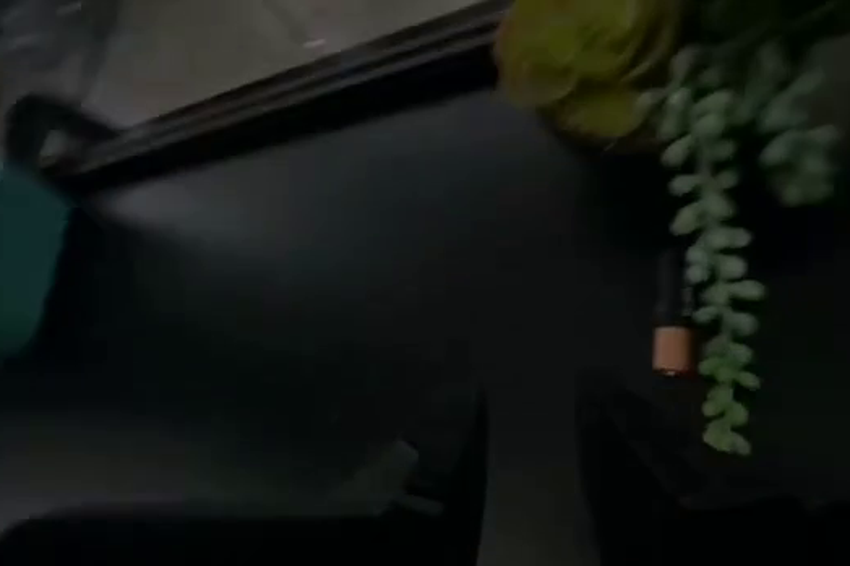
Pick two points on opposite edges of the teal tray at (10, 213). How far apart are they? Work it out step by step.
Actual span ~ 14.4 cm
Opposite edges: (10, 166), (10, 355)
Apparent span = 355 - 166 = 189 px
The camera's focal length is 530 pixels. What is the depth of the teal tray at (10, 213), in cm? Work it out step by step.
Depth = focal length * actual span / apparent span = 530 * 14.4 / 189 = 40.4 cm
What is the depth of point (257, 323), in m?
0.313
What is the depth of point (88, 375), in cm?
37.1
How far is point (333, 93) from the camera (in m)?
0.328
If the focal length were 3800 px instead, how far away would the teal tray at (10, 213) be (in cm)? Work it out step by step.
Depth = focal length * actual span / apparent span = 3800 * 14.4 / 189 = 289.5 cm
